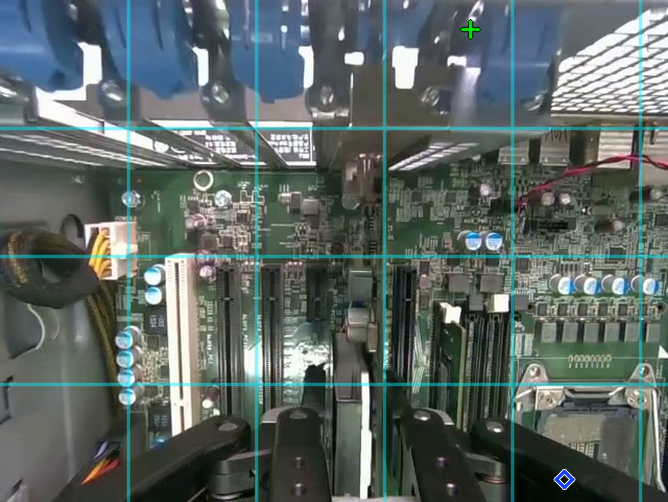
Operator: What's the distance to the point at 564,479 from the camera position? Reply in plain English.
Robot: The depth of the point at 564,479 is 3.1 inches.
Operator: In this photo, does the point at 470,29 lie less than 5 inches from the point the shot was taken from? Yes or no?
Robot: Yes
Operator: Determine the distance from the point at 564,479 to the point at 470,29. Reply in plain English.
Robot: The straight-line distance between the point at 564,479 and the point at 470,29 is 3.4 inches.
